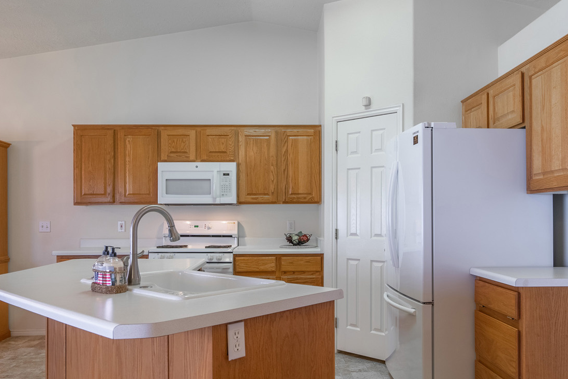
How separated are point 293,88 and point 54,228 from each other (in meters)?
2.86

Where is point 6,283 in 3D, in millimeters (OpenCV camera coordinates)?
(-1162, 397, 1986)

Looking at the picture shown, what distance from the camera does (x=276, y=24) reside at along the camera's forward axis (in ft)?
16.5

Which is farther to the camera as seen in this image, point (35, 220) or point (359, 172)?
point (35, 220)

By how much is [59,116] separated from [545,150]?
4.50 m

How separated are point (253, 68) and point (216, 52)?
0.42m

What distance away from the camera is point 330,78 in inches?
171

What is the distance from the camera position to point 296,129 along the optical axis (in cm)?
460

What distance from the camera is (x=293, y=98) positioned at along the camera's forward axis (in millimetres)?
5003

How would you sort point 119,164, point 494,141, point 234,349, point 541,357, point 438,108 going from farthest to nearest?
point 119,164 → point 438,108 → point 494,141 → point 541,357 → point 234,349

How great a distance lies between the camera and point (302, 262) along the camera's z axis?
169 inches

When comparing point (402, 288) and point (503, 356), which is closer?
point (503, 356)

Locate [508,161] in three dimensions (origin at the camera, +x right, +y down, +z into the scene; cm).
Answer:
(130, -15, 277)

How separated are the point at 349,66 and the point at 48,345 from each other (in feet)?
10.4

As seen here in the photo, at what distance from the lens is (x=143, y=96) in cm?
504

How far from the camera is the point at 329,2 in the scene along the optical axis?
434cm

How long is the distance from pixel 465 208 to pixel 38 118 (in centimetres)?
432

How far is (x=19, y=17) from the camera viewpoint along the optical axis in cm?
415

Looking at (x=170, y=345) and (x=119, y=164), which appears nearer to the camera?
(x=170, y=345)

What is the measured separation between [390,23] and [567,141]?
201 centimetres

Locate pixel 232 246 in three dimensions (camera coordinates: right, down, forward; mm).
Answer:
(-505, 570, 4664)

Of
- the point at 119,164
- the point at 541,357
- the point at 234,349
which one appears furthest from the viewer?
the point at 119,164

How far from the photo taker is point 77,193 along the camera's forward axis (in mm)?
4650
